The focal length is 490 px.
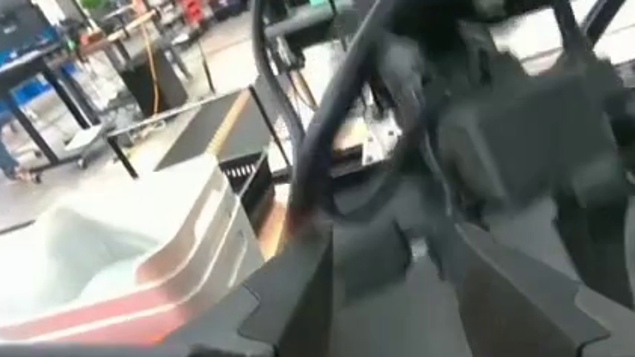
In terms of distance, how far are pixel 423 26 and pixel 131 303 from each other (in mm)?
271

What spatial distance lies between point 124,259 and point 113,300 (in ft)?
0.548

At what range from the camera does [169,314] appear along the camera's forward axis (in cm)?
35.0

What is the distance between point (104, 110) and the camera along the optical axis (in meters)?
4.035

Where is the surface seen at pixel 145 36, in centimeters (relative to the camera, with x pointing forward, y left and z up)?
(426.2, 147.9, 122.8)

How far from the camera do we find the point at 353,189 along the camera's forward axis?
0.624 meters

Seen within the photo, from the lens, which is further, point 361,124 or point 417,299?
point 361,124

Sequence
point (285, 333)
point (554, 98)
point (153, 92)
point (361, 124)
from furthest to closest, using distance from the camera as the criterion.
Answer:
point (153, 92) > point (361, 124) > point (554, 98) > point (285, 333)

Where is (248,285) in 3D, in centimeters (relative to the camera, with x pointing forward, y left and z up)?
(7.6, 1.0, -1.6)

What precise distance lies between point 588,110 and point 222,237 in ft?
0.981

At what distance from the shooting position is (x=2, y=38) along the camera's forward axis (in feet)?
12.000

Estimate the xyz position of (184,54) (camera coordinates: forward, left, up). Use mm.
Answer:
(4502, 1207, 1134)

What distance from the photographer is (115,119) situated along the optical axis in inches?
156.94

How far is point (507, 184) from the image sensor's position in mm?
169

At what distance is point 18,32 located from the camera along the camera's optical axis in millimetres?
3732

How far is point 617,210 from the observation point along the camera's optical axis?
0.196m

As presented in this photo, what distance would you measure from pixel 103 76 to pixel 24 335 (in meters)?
4.121

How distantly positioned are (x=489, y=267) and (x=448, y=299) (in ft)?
1.178

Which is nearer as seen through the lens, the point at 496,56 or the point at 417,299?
the point at 496,56

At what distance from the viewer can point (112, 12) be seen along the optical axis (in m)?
4.273

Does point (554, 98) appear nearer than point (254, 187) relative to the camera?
Yes

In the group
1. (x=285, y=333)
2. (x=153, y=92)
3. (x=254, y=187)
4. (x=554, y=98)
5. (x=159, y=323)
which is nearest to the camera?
(x=285, y=333)

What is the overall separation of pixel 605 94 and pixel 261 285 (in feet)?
0.475
